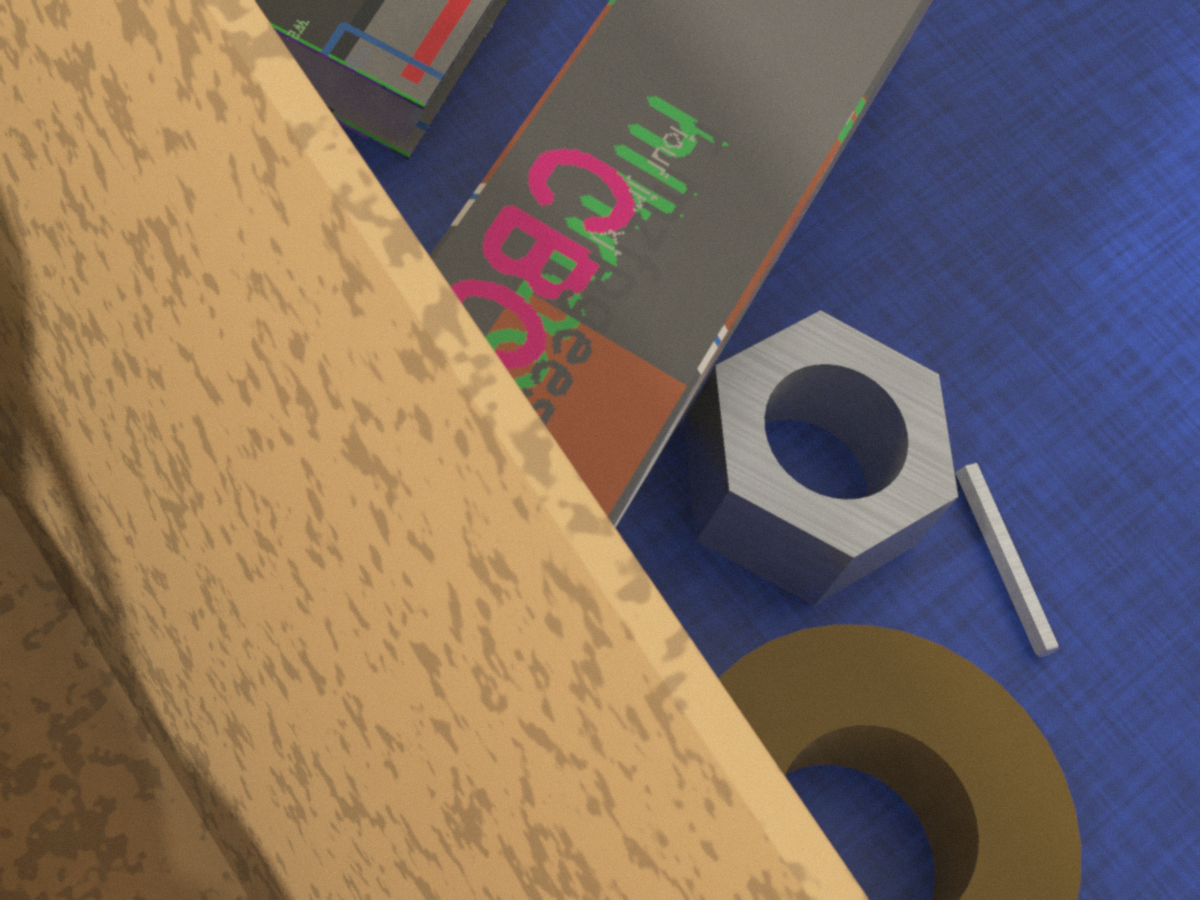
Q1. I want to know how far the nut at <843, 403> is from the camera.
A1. 39.7 cm.

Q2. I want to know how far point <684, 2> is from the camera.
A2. 33.5 cm.

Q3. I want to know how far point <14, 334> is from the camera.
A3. 31.6 cm.

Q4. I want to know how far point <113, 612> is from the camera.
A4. 33.7 cm.

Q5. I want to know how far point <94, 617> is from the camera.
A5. 34.9 cm.

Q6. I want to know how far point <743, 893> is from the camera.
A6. 19.6 cm.

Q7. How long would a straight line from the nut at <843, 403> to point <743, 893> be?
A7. 20.8 cm.

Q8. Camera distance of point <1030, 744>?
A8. 36.7 cm.

